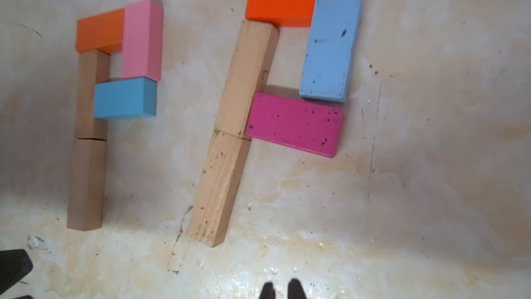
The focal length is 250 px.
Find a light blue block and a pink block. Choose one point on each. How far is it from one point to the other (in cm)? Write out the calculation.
Light blue block: pixel (124, 99), depth ≈ 21.0 cm
Pink block: pixel (295, 123), depth ≈ 16.0 cm
Offset across the image ≈ 14.2 cm
Depth offset = 21.0 - 16.0 = 5.0 cm
Distance = sqrt(offset across the image^2 + depth offset^2) = sqrt(14.2^2 + 5.0^2) = 15.1 cm
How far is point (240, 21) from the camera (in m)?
0.194
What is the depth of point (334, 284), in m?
0.160
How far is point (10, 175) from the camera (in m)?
0.282
